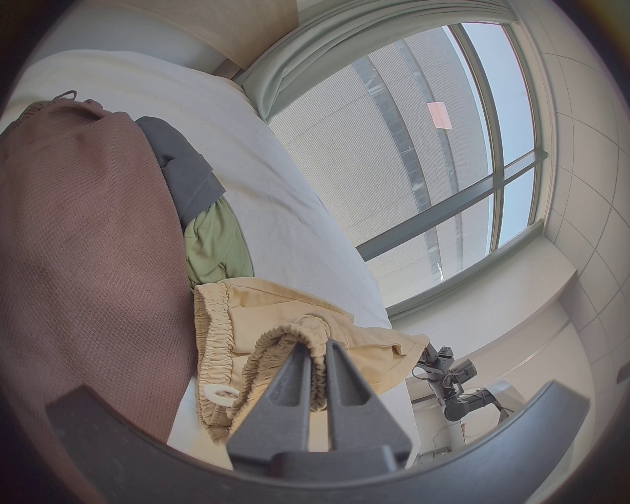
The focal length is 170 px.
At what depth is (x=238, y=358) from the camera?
0.435 feet

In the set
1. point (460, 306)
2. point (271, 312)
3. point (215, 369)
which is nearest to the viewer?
point (215, 369)

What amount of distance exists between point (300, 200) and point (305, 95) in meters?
0.72

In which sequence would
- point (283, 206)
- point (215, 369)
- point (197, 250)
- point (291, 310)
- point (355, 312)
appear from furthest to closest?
point (355, 312)
point (283, 206)
point (291, 310)
point (197, 250)
point (215, 369)

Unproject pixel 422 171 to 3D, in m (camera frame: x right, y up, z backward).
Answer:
(0.832, 0.628, -1.096)

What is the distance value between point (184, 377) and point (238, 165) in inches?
15.05

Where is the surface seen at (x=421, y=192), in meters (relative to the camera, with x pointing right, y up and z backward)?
(0.879, 0.491, -1.212)

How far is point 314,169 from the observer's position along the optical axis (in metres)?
1.08

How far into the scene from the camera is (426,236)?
4.630ft

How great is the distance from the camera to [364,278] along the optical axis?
109.3cm

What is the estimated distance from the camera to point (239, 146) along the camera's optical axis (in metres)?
0.38

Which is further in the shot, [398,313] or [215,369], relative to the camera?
[398,313]

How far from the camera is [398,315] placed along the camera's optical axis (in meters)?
1.87

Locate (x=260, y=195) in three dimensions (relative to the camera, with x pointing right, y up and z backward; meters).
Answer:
(-0.126, 0.133, -0.372)

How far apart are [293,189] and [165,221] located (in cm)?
55.4

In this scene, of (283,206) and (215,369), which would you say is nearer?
(215,369)

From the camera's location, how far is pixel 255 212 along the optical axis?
0.33 m

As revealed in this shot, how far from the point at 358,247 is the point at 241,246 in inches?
56.26

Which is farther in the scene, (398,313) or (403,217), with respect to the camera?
(398,313)

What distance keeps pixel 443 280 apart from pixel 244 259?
2259mm

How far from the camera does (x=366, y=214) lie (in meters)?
1.34

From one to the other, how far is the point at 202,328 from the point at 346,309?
46.0 centimetres

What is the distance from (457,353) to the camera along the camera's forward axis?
129.6 centimetres
